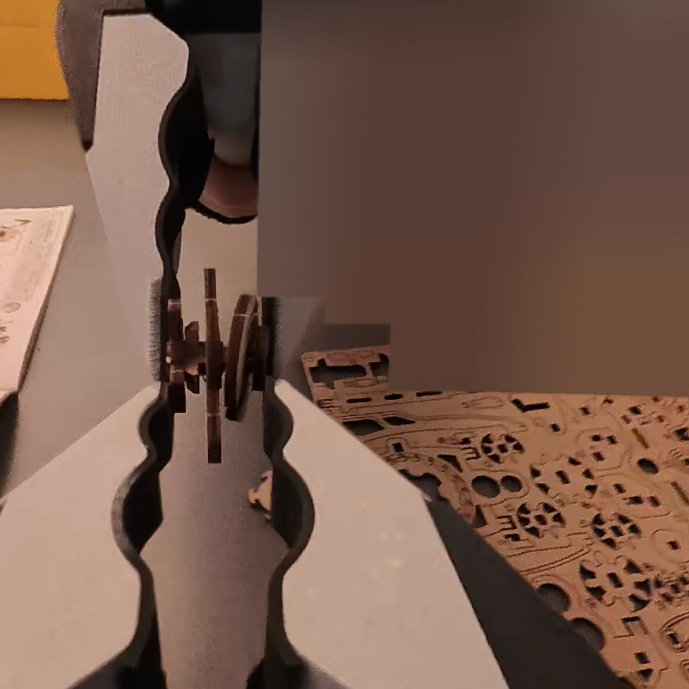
**When you look at this picture and think about how far things are from the camera, which would you say is nearer, the spot at (616,687) or the spot at (641,440)?**
spot at (616,687)

**Estimate depth: the spot at (66,239). (in cm) Digits only.**
32.9

**Depth reading at the spot at (648,549)? (in cm) Digits only.**
22.4

**Find the distance between the spot at (616,687) and the spot at (66,239). (in cm) Digits only.**
33.7

**How far would I have to move to get from the spot at (641,440) to the spot at (648,549) in a straight line? (in cm) Digits only.**
5.2

